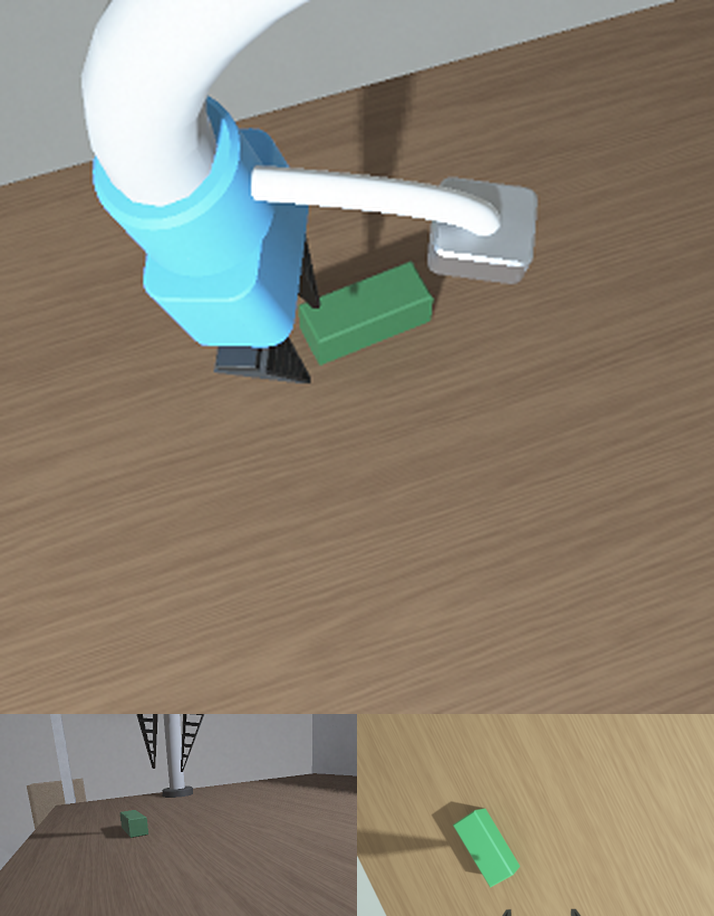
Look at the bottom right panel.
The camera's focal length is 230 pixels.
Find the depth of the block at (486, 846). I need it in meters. 0.227 m.
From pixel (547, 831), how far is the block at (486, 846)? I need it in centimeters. Just about 6.5 cm.
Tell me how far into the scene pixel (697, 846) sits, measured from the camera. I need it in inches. 8.6 in or so.
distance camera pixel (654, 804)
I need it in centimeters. About 22.1 cm.
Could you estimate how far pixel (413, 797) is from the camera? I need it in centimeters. Depth: 27.1 cm.
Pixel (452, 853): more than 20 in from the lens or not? no
